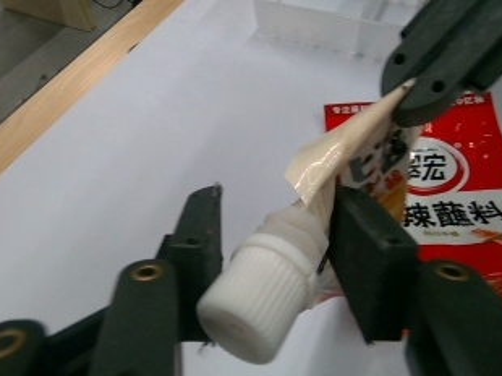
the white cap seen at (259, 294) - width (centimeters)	1.9
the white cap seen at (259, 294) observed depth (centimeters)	7.2
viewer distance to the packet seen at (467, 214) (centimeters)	28.4
